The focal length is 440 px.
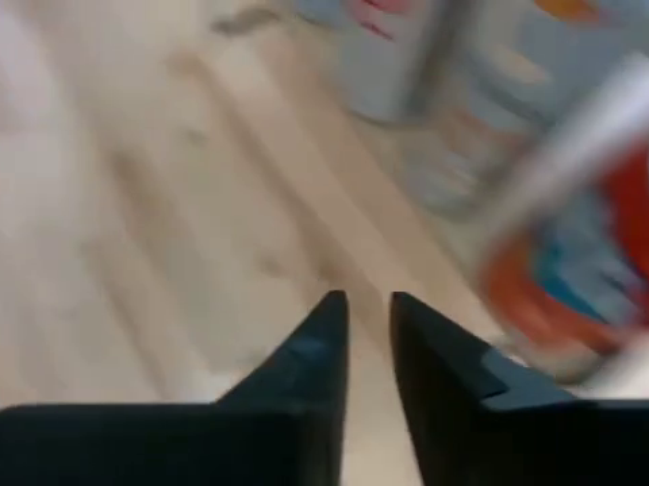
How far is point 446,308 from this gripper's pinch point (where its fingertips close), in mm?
280

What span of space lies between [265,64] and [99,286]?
0.258m

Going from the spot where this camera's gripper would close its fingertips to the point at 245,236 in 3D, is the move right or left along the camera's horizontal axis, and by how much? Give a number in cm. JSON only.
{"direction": "left", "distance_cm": 8.2}

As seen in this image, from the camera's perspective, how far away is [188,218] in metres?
0.385

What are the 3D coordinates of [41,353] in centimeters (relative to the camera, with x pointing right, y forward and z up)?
(-22.1, 34.7, -8.6)

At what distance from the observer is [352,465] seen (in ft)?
1.091

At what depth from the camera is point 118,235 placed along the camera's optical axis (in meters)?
0.378

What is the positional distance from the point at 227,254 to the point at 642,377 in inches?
14.37

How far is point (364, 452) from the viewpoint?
0.335 metres

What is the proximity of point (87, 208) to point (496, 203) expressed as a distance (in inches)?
13.26

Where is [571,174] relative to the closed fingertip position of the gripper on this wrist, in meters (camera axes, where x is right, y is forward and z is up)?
(0.071, 0.039, 0.041)

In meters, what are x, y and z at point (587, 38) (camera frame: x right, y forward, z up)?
(0.068, 0.111, 0.053)

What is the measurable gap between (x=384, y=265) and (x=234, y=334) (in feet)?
0.451

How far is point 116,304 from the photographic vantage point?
361mm

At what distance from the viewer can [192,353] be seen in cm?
35.2

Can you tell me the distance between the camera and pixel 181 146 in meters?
0.405

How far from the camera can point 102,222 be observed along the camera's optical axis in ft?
1.249

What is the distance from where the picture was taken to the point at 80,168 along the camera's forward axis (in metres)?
0.395

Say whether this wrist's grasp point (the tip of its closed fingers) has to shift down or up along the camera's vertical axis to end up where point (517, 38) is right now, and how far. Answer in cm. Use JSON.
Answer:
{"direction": "up", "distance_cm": 7.7}

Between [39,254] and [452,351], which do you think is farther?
[39,254]

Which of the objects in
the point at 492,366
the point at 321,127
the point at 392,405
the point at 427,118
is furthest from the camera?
the point at 321,127

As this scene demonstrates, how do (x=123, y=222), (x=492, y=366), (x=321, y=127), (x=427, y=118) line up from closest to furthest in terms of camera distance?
(x=492, y=366), (x=427, y=118), (x=123, y=222), (x=321, y=127)

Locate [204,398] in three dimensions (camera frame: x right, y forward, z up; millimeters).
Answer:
(-92, 342, -120)

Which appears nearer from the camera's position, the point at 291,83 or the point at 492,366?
the point at 492,366

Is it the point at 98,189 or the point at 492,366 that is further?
the point at 98,189

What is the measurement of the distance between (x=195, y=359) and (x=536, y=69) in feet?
1.025

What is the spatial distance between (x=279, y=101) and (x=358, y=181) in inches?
4.39
